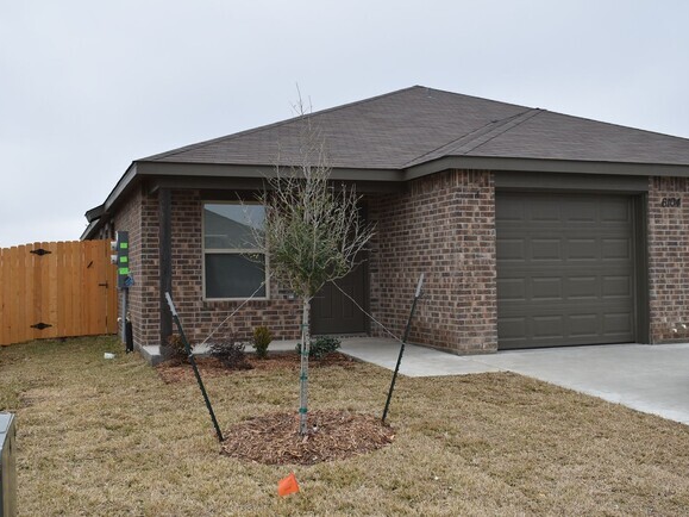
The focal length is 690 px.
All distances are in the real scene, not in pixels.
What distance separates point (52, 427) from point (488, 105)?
12.1m

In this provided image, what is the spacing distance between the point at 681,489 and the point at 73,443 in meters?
4.69

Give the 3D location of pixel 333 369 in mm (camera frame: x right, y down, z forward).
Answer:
(-141, 1462, 9101)

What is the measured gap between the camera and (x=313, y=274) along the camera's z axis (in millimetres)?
5776

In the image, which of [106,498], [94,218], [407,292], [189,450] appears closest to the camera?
[106,498]

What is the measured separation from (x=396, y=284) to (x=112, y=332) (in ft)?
21.9

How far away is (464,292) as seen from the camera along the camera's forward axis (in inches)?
397

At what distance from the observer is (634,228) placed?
11.3 meters

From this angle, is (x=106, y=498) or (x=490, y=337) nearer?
(x=106, y=498)

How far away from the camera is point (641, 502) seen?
172 inches

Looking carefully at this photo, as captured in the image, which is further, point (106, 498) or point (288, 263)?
point (288, 263)

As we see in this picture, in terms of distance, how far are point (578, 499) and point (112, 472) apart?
3.25 metres

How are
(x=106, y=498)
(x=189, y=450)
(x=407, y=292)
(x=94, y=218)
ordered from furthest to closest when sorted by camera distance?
(x=94, y=218)
(x=407, y=292)
(x=189, y=450)
(x=106, y=498)

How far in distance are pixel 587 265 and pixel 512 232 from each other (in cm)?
143

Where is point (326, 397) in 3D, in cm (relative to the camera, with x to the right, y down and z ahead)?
(-19, 147, 733)

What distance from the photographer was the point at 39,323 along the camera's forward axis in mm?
14337

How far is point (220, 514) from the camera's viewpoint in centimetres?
421

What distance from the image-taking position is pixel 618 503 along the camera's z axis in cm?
437

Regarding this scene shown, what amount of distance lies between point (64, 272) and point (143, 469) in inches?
409

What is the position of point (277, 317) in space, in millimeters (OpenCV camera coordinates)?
(-1143, 1010, 11876)

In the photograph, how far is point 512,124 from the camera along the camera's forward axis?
1271 centimetres

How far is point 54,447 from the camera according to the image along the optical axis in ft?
18.9

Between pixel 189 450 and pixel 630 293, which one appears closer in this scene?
pixel 189 450
